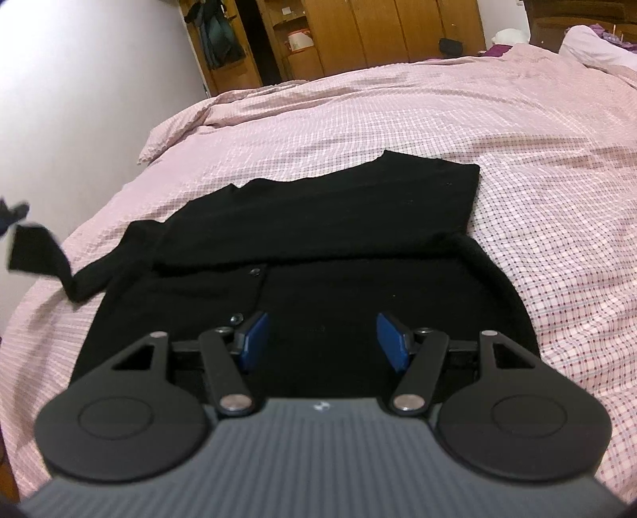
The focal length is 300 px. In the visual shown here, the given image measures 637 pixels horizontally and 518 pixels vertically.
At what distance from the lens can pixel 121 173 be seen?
1.934 meters

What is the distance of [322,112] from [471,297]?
2.293 feet

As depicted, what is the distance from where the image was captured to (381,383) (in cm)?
16.2

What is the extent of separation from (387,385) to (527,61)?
138.9 centimetres

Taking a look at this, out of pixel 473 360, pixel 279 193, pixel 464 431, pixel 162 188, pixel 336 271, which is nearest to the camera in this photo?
pixel 464 431

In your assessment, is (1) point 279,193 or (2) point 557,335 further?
(1) point 279,193

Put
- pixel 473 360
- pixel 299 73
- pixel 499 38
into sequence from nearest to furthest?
pixel 473 360 → pixel 499 38 → pixel 299 73

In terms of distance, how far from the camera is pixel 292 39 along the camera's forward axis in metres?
2.461

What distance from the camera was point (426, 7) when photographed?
77.14 inches

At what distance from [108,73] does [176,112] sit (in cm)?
98.9

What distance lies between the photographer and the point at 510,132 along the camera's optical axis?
35.3cm

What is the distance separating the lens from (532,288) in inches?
7.08

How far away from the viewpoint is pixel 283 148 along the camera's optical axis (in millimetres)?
566

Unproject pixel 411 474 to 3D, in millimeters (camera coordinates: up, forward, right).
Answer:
(-37, 38, 15)

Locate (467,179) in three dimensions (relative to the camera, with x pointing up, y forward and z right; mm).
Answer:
(80, 298, 160)

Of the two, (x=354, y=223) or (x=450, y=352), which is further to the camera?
(x=354, y=223)

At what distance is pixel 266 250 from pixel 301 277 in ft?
0.206

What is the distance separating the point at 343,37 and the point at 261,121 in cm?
214.0

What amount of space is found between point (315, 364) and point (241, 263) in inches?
5.85

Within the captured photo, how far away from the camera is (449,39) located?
2115 millimetres

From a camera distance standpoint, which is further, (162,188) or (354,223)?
(162,188)

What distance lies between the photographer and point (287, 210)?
354mm

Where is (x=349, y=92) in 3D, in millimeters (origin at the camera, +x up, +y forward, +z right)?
(533, 897, 87)
